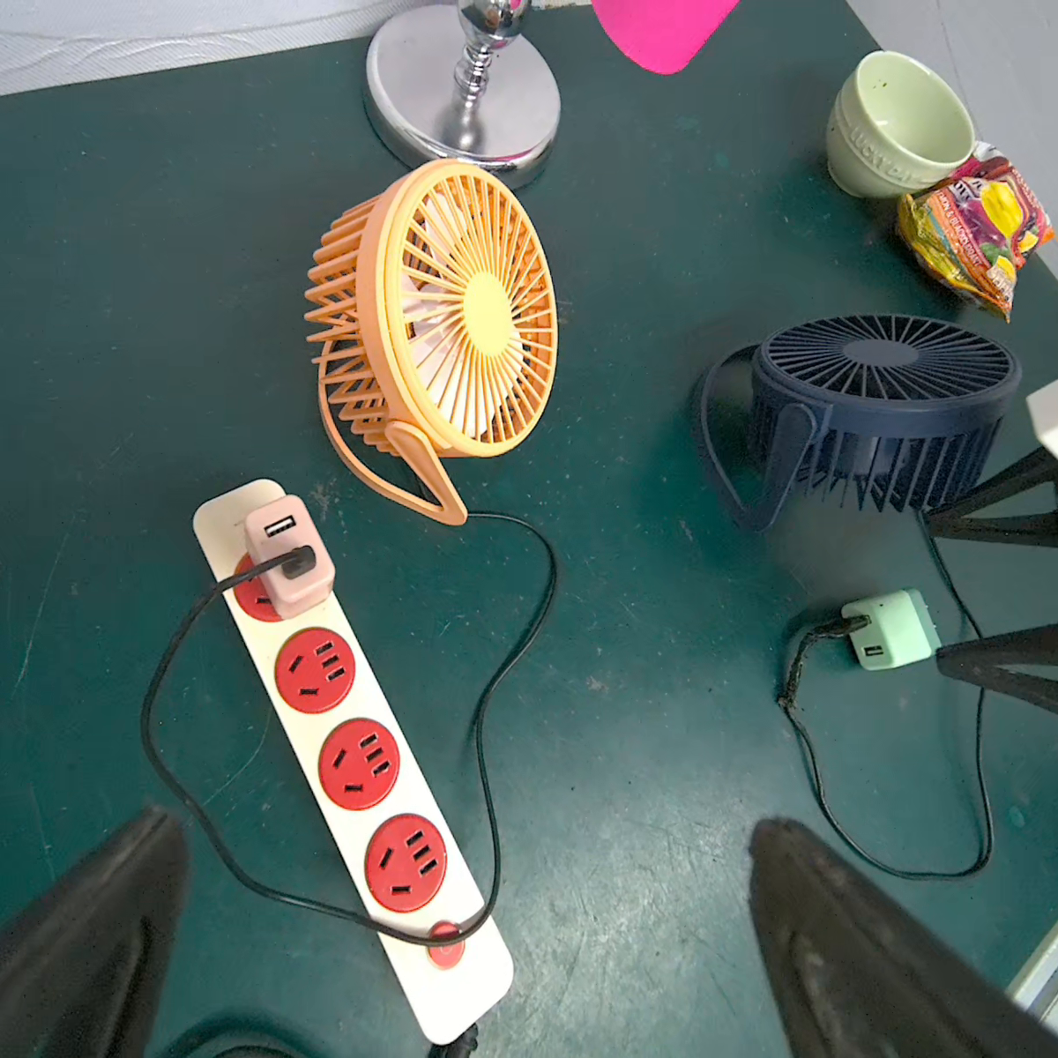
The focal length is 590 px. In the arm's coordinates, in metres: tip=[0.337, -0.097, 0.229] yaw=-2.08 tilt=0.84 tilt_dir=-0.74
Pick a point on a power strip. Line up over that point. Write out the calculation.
Power strip: pixel (339, 721)
Going straight down, the gripper lands at: (371, 781)
Error right in the picture ≈ -0.015 m
Error up in the picture ≈ 0.023 m
Picture right, in the arm's axes = (cos(yaw), sin(yaw)) = (cos(-2.08), sin(-2.08)) = (-0.487, -0.873)
Picture up, in the arm's axes = (-sin(yaw), cos(yaw)) = (0.873, -0.487)
Move = error right · picture right + error up · picture up = -0.015 · (-0.487, -0.873) + 0.023 · (0.873, -0.487) = (0.027, 0.002) m
Goal = tip + move = (0.337, -0.097) + (0.027, 0.002) = (0.364, -0.095) m
Distance to move = √(0.027² + 0.002²) = 0.027 m
Lined up to begin with (within 0.02 m)? 0.027 ≥ 0.02, so no
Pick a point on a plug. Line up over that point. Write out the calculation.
Plug: pixel (280, 531)
Going straight down, the gripper lands at: (371, 781)
Error right in the picture ≈ -0.045 m
Error up in the picture ≈ 0.091 m
Picture right, in the arm's axes = (cos(yaw), sin(yaw)) = (cos(-2.08), sin(-2.08)) = (-0.487, -0.873)
Picture up, in the arm's axes = (-sin(yaw), cos(yaw)) = (0.873, -0.487)
Move = error right · picture right + error up · picture up = -0.045 · (-0.487, -0.873) + 0.091 · (0.873, -0.487) = (0.101, -0.005) m
Goal = tip + move = (0.337, -0.097) + (0.101, -0.005) = (0.438, -0.102) m
Distance to move = √(0.101² + (-0.005)²) = 0.101 m
Lined up to begin with (within 0.02 m)? 0.101 ≥ 0.02, so no
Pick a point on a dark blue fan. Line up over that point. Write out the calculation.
Dark blue fan: pixel (880, 394)
Going straight down, the gripper lands at: (371, 781)
Error right in the picture ≈ 0.256 m
Error up in the picture ≈ 0.176 m
Picture right, in the arm's axes = (cos(yaw), sin(yaw)) = (cos(-2.08), sin(-2.08)) = (-0.487, -0.873)
Picture up, in the arm's axes = (-sin(yaw), cos(yaw)) = (0.873, -0.487)
Move = error right · picture right + error up · picture up = 0.256 · (-0.487, -0.873) + 0.176 · (0.873, -0.487) = (0.029, -0.309) m
Goal = tip + move = (0.337, -0.097) + (0.029, -0.309) = (0.366, -0.406) m
Distance to move = √(0.029² + (-0.309)²) = 0.310 m
Lined up to begin with (within 0.02 m)? 0.310 ≥ 0.02, so no
